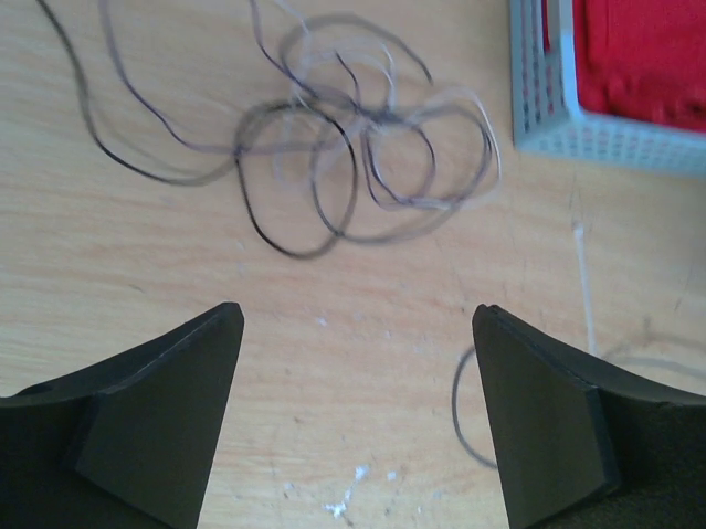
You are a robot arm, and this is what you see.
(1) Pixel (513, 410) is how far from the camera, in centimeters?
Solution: 10.3 cm
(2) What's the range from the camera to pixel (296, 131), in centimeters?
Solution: 33.0 cm
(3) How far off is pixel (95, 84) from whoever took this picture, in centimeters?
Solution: 29.7 cm
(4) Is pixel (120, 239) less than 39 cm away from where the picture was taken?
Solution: Yep
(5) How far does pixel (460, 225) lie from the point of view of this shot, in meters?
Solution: 0.357 m
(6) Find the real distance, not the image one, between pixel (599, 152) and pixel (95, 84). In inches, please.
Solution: 15.7 in
